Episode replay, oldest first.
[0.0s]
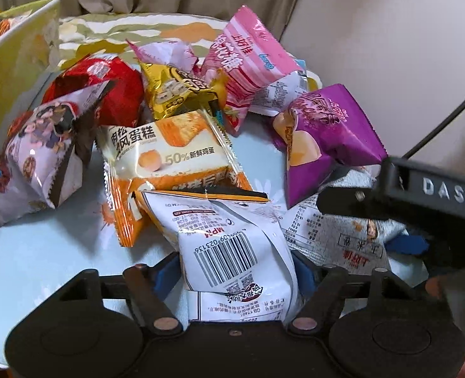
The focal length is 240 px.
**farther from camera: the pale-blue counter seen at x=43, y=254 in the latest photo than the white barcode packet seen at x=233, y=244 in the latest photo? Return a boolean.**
true

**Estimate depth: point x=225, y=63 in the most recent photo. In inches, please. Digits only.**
8.5

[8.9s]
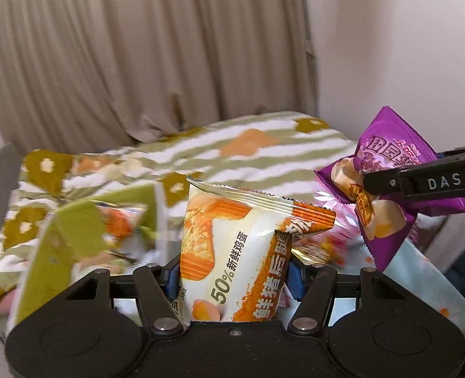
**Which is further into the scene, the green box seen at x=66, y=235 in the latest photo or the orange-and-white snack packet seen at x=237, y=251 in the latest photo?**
green box

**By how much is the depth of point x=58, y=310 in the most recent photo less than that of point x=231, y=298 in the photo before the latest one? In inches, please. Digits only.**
2.1

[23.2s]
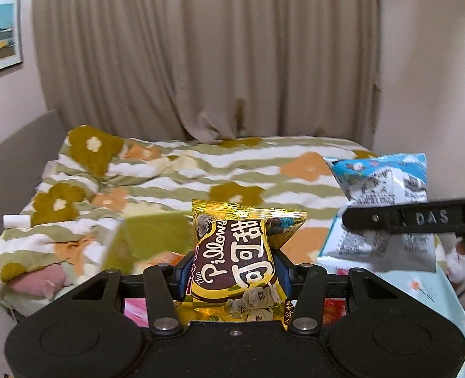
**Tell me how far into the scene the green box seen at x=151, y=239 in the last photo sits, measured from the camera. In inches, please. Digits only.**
15.5

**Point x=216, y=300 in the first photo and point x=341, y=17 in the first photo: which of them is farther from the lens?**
point x=341, y=17 in the first photo

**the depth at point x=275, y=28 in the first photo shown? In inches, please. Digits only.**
47.7

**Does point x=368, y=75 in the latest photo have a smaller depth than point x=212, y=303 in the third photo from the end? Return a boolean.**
false

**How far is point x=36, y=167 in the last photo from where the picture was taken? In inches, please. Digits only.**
37.8

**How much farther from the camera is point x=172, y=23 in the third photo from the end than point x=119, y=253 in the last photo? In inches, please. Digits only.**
19.1

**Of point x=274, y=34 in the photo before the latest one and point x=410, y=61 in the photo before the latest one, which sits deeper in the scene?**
point x=274, y=34 in the photo before the latest one

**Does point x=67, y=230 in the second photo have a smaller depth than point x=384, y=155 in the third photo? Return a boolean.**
true

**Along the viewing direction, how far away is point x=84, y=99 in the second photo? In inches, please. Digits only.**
45.6

